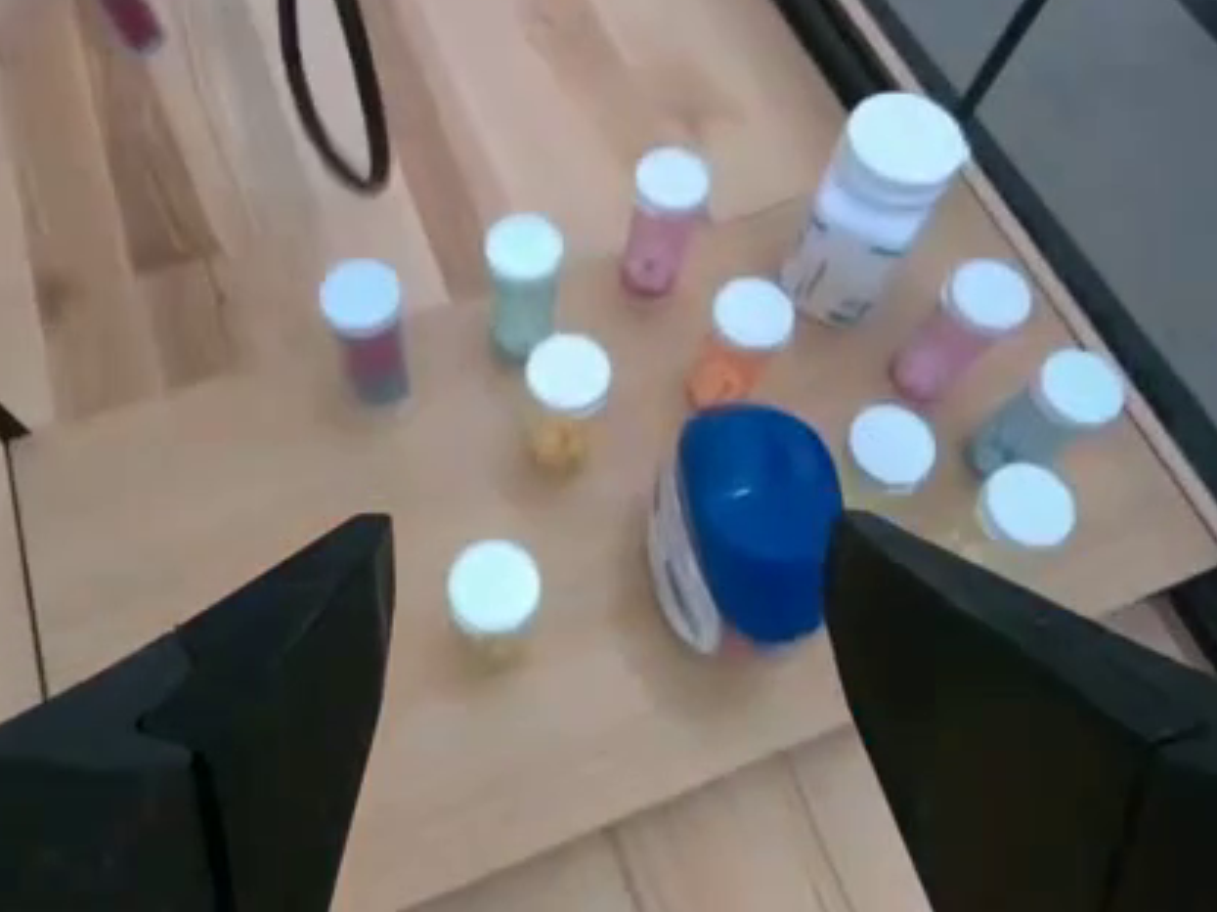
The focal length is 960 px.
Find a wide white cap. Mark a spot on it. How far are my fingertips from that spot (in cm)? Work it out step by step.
Where the fingertips would meet: pixel (617, 553), depth ≈ 10.9 cm
Wide white cap: pixel (567, 362), depth ≈ 30.1 cm
Forward = object depth − fingertip depth = 30.1 − 10.9 = 19.2 cm
Right of the fingertips ≈ 0.3 cm
Down from the fingertips ≈ -2.7 cm
Total distance = √(forward² + right² + down²) = √(19.2² + 0.3² + (-2.7)²) = 19.4 cm
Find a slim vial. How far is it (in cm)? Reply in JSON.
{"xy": [359, 294], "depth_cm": 31.0}
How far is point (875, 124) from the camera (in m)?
0.319
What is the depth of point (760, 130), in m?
0.481
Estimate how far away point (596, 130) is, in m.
0.478
